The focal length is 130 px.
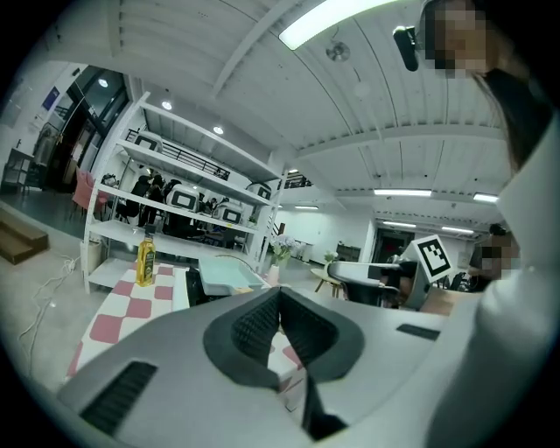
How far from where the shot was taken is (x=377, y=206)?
13.184ft

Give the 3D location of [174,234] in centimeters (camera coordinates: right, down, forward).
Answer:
(-148.5, 15.5, 158.9)

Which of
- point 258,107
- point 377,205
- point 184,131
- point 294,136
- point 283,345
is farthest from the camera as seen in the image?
point 377,205

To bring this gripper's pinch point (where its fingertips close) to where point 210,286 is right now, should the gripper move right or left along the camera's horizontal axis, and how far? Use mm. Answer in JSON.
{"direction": "left", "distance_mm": 160}

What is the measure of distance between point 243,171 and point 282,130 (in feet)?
3.793

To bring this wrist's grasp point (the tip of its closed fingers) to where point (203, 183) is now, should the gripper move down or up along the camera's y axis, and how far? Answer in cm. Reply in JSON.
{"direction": "up", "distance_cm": 57.6}

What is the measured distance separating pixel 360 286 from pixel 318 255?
499.0cm

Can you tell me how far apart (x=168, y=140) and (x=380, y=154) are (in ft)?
11.122

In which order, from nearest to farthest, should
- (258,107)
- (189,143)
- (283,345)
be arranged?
1. (283,345)
2. (189,143)
3. (258,107)

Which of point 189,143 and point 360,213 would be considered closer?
point 189,143

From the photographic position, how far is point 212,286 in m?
0.259

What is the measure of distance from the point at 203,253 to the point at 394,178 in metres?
3.799

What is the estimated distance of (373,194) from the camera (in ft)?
10.357

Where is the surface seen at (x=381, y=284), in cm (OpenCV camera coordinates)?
(13.4, 8.0, 14.0)

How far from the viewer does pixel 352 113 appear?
141.0 cm

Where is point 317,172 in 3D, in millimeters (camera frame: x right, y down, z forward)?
(983, -1333, 3231)

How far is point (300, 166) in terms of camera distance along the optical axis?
2.826 metres

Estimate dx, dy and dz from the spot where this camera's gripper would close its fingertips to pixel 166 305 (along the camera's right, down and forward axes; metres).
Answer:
(-0.337, 0.186, 0.169)

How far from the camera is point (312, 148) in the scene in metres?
2.342

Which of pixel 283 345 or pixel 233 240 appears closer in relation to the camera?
pixel 283 345

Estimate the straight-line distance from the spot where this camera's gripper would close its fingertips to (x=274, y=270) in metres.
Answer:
0.549

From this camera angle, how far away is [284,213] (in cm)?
613.3

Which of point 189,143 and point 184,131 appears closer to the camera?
point 184,131

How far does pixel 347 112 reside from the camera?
1.421m

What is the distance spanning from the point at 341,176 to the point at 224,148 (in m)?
2.875

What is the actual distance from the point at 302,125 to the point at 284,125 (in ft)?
1.058

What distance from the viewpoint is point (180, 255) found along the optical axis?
1068 mm
